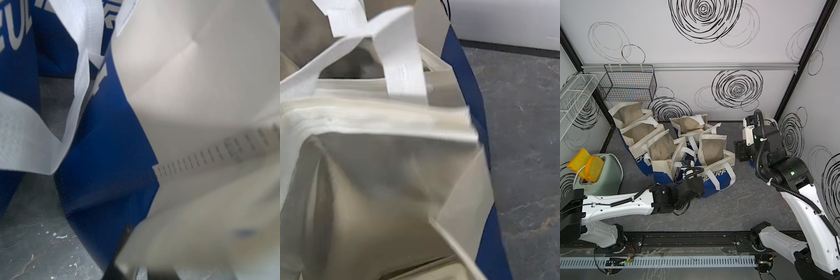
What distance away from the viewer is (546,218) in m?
0.466

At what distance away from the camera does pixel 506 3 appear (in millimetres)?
631

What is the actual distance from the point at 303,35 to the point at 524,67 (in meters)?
0.378

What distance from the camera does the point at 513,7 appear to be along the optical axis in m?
0.630

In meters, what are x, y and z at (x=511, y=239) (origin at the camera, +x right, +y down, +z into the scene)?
(0.121, 0.123, 0.464)

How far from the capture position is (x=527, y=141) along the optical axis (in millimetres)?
537

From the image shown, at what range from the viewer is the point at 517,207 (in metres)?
0.484

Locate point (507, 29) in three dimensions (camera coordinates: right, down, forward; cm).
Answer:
(16.4, -19.2, 66.6)

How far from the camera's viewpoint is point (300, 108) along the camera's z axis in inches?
8.59

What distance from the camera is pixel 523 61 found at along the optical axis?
624 mm

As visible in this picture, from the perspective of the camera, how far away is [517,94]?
1.935ft

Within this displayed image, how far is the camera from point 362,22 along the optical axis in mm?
286

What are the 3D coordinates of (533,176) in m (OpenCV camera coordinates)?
(0.165, 0.049, 0.503)
